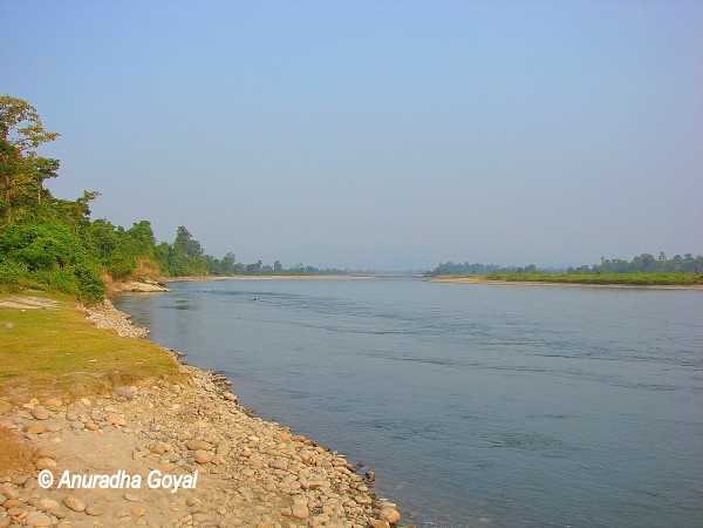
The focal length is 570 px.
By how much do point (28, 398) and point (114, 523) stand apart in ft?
15.6

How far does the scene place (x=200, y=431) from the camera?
12.0m

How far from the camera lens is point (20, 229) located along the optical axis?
123 feet

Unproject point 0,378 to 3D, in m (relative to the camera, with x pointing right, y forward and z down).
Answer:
(-7.37, 11.96, 2.40)

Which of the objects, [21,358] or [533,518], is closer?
[533,518]

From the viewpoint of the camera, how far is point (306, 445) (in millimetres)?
12461

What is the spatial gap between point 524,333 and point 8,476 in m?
32.9

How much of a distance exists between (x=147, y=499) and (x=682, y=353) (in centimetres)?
2815

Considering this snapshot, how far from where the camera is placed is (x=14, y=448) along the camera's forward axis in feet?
29.2

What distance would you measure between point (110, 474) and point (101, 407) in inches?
122

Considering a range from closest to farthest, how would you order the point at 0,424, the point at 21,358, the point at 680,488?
the point at 0,424, the point at 680,488, the point at 21,358

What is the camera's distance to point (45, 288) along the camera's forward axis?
34.7 m

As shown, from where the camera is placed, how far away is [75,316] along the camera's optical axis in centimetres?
2586

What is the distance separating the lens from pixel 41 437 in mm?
9680

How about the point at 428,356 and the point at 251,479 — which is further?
the point at 428,356

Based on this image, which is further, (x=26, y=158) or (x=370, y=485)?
(x=26, y=158)

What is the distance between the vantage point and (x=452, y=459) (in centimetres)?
1295

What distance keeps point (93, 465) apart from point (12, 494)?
1.52 metres

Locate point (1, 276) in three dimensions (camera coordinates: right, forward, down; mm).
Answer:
(-19253, 31359, 677)

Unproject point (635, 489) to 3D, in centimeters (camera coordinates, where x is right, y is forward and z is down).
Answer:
(575, 1153, 457)

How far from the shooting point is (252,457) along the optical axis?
432 inches

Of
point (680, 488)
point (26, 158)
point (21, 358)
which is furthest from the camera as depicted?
point (26, 158)

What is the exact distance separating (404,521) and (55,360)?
9941mm
